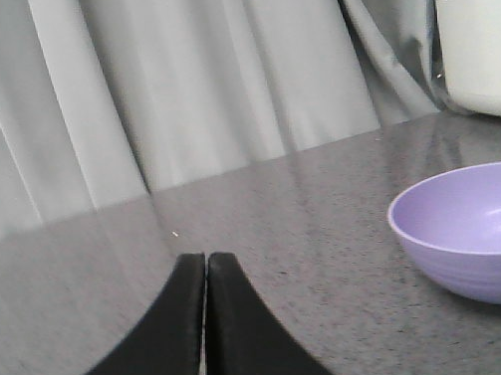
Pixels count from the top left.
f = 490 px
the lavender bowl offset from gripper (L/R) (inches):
7.4 to the right
